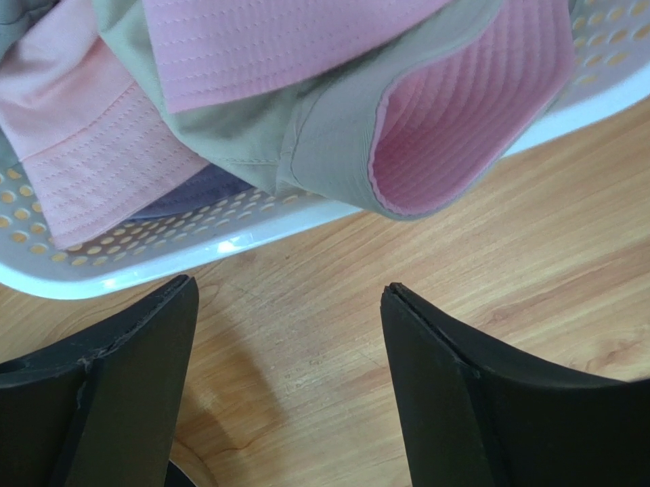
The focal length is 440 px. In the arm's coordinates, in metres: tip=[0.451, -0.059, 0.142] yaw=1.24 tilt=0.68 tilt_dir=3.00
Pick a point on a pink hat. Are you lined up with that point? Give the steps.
Pink hat: pixel (106, 159)
Going straight down, the gripper lands at: (320, 225)
Gap right in the image ~ -0.101 m
Gap up in the image ~ 0.042 m
Image right, in the arm's axes = (cos(yaw), sin(yaw)) = (cos(1.24), sin(1.24)) = (0.325, 0.946)
Image up, in the arm's axes = (-sin(yaw), cos(yaw)) = (-0.946, 0.325)
Move = gap right * image right + gap up * image up = -0.101 * (0.325, 0.946) + 0.042 * (-0.946, 0.325) = (-0.073, -0.082) m
Goal = tip + move = (0.451, -0.059) + (-0.073, -0.082) = (0.378, -0.141) m
Distance to move = sqrt((-0.073)**2 + (-0.082)**2) = 0.110 m
Lined up (within 0.02 m)? 0.110 >= 0.02, so no
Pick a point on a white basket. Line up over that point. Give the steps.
White basket: pixel (642, 38)
Going straight down, the gripper lands at: (320, 225)
Gap right in the image ~ 0.124 m
Gap up in the image ~ 0.086 m
Image right, in the arm's axes = (cos(yaw), sin(yaw)) = (cos(1.24), sin(1.24)) = (0.325, 0.946)
Image up, in the arm's axes = (-sin(yaw), cos(yaw)) = (-0.946, 0.325)
Move = gap right * image right + gap up * image up = 0.124 * (0.325, 0.946) + 0.086 * (-0.946, 0.325) = (-0.041, 0.145) m
Goal = tip + move = (0.451, -0.059) + (-0.041, 0.145) = (0.410, 0.086) m
Distance to move = sqrt((-0.041)**2 + 0.145**2) = 0.151 m
Lined up before moving (within 0.02 m)? 0.151 >= 0.02, so no
